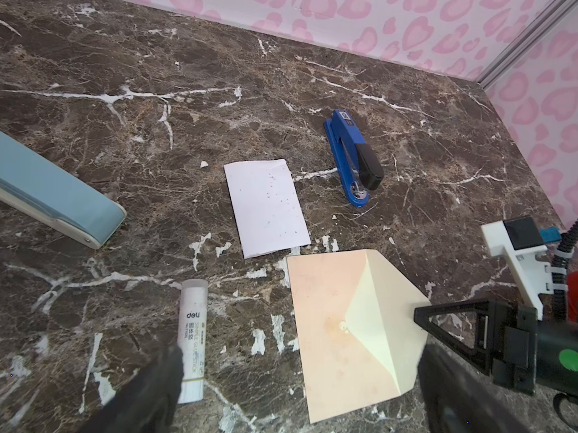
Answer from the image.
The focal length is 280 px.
Would you say the letter is wider than 0.04 m? True or false? True
Measure longest side of the letter. 0.121 m
I want to know how far the white glue stick is from the camera. 0.253 m
Tell me: the letter or the pale blue stapler, which is nearer the camera? The pale blue stapler
